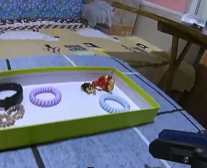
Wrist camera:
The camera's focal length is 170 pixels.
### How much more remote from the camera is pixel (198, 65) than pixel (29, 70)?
935 mm

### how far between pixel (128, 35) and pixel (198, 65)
642 mm

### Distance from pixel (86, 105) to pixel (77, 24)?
1346 mm

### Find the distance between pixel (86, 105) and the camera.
284 mm

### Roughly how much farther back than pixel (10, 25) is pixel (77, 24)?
379 mm

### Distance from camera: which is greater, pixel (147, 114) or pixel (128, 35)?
pixel (128, 35)

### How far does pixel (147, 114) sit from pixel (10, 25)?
1216 mm

